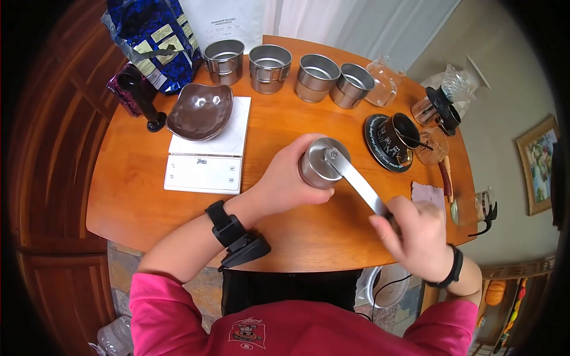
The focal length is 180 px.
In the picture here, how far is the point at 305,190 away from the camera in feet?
0.656

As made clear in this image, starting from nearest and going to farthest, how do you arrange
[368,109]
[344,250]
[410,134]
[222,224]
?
[222,224] < [344,250] < [410,134] < [368,109]

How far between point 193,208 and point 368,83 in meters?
0.434

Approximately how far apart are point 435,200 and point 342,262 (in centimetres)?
30.3

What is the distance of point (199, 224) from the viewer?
20.6 cm

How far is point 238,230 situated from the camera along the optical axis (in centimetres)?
21.5

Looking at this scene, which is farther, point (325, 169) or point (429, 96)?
point (429, 96)

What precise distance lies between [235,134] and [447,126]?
69.7 cm

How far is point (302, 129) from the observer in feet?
1.118

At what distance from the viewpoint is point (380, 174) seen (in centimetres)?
34.7

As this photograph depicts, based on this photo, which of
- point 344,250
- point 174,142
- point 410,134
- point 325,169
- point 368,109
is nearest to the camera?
point 325,169

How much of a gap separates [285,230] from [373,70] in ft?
1.314

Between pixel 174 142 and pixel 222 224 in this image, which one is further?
pixel 174 142

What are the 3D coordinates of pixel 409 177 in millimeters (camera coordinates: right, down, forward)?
(294, -16, 363)

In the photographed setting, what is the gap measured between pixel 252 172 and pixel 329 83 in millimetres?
228

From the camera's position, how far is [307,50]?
40.3 centimetres

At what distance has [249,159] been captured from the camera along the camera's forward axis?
1.013 feet

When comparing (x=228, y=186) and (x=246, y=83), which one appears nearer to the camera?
(x=228, y=186)

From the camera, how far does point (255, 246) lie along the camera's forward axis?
0.774 ft

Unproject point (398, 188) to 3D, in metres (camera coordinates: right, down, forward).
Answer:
(0.244, 0.010, 0.345)

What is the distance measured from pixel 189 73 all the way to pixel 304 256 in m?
0.425

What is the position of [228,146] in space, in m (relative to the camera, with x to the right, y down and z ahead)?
(-0.091, -0.059, 0.278)

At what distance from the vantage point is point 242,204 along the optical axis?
0.216 metres
